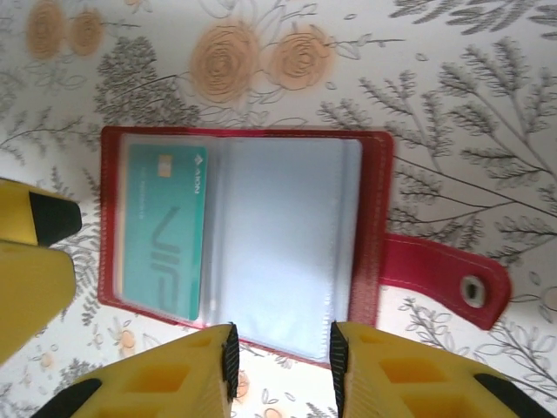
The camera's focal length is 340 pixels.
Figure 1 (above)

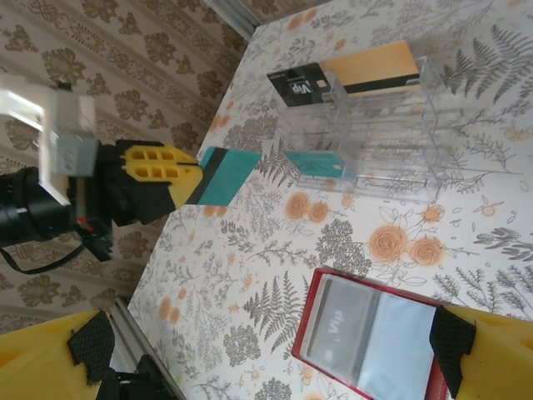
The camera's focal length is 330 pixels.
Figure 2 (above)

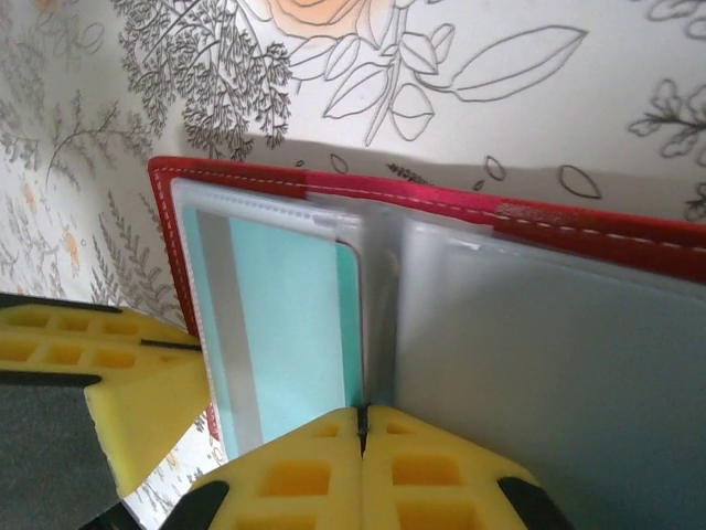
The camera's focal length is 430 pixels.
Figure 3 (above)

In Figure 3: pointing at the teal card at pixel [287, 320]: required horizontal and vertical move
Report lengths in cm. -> Left by 1.7 cm and up by 1.9 cm.
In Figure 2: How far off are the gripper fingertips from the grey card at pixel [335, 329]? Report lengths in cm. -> 27.5 cm.
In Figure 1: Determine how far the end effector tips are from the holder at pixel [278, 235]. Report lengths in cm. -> 6.2 cm.
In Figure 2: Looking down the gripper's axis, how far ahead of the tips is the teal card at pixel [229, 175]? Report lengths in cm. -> 21.4 cm.
